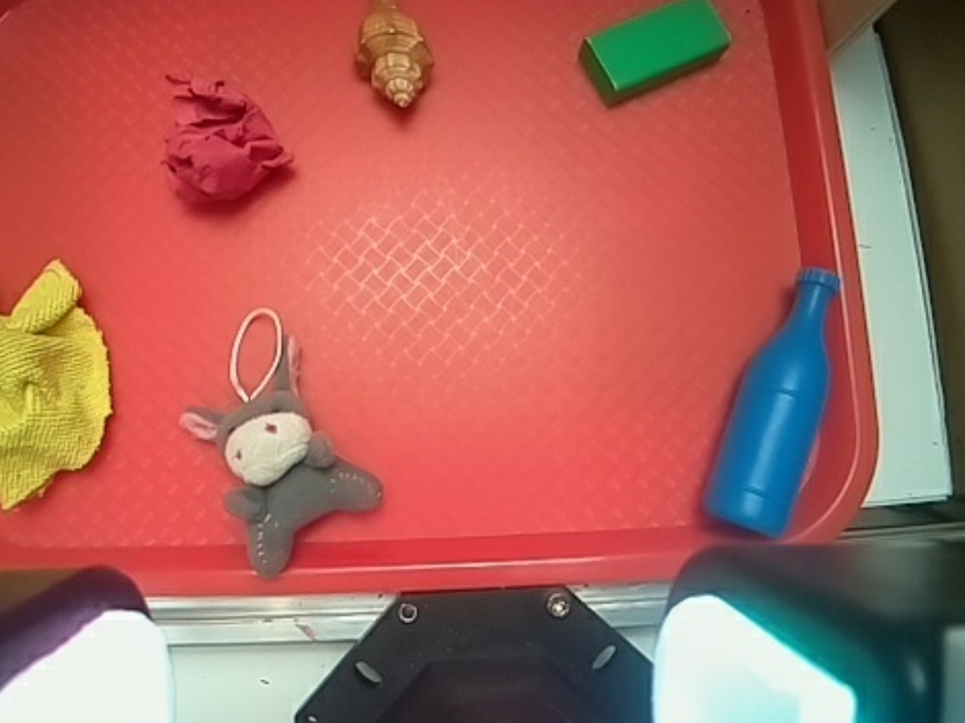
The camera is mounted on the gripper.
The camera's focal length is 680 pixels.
### check: width of the crumpled dark red cloth < 3 centimeters?
No

### check: width of the green block < 2 centimeters?
No

### check: width of the blue toy bottle < 1 centimeter?
No

### How far does the camera sit from the grey plush mouse? [centimeters] Just the number.
24.9

### Distance of the golden seashell toy from the lens? [centimeters] Just the number.
29.0

### How big is the green block along its longest side? [centimeters] Just the number.
6.6

